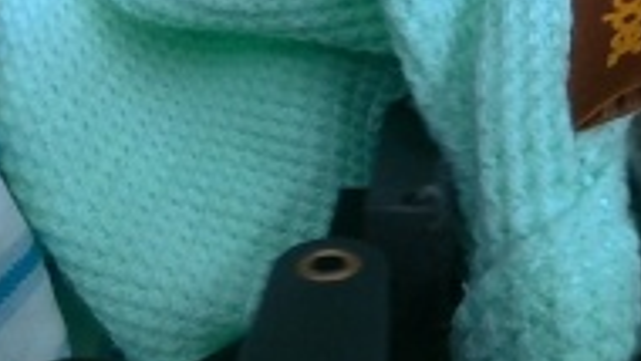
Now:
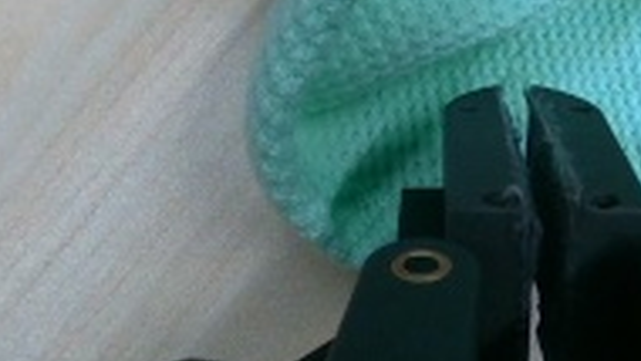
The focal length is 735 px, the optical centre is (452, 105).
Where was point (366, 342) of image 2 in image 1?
on the gripper
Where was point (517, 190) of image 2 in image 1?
on the gripper
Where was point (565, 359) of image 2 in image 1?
on the gripper
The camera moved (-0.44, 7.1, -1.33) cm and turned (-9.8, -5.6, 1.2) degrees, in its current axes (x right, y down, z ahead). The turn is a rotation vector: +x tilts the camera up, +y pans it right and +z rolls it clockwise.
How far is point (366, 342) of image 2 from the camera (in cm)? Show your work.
In image 1: it moves with the camera, so can't triangulate
Depth by eye ≈ 5.9 cm
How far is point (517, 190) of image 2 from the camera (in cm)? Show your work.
In image 1: it moves with the camera, so can't triangulate
Depth by eye ≈ 7.7 cm
